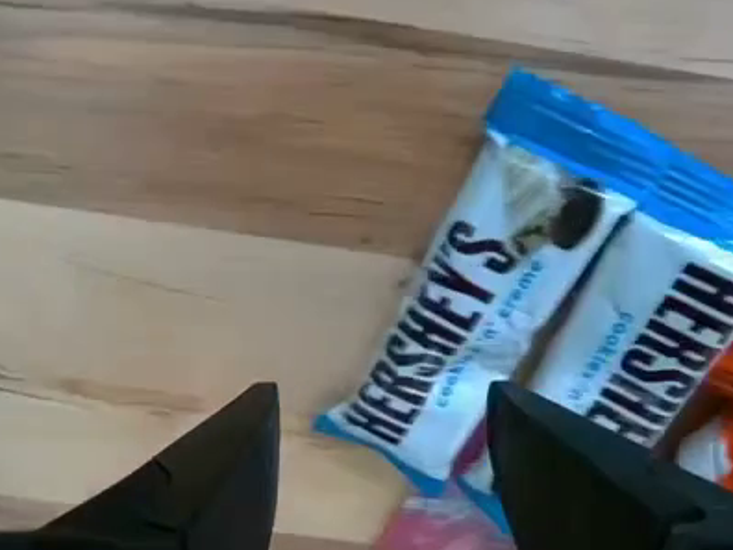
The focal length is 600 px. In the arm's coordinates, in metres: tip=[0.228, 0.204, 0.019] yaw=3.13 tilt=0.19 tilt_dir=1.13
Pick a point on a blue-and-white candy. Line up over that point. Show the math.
Blue-and-white candy: at (443, 369)
Where the gripper would land: (393, 335)
Gap right in the picture ≈ 0.011 m
Gap up in the picture ≈ -0.007 m
Picture right, in the arm's axes = (cos(yaw), sin(yaw)) = (cos(3.13), sin(3.13)) = (-1.000, 0.012)
Picture up, in the arm's axes = (-sin(yaw), cos(yaw)) = (-0.012, -1.000)
Move = gap right * picture right + gap up * picture up = 0.011 * (-1.000, 0.012) + (-0.007) * (-0.012, -1.000) = (-0.011, 0.007) m
New position = tip + move = (0.228, 0.204) + (-0.011, 0.007) = (0.217, 0.211) m
Distance to move = sqrt((-0.011)^2 + 0.007^2) = 0.013 m
Lined up already (within 0.02 m)? 0.013 < 0.02, so yes
